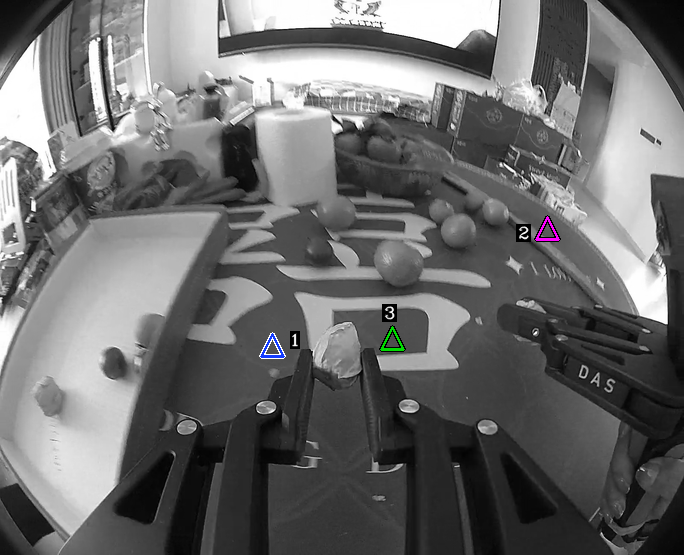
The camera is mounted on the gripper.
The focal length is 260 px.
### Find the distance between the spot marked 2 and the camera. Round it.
30 cm

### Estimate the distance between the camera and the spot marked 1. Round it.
17 cm

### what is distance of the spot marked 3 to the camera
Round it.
17 cm

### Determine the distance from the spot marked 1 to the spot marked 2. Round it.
42 cm

